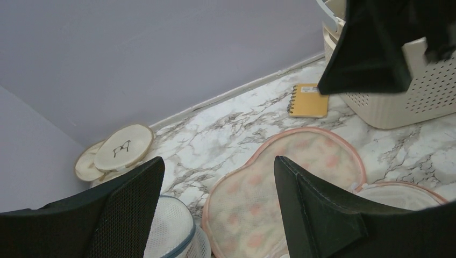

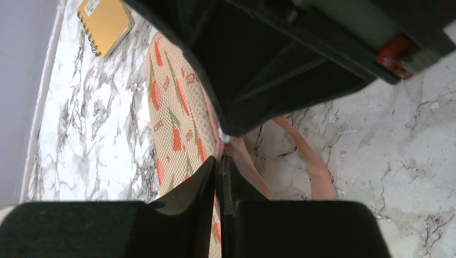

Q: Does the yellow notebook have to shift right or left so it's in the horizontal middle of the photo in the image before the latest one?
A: left
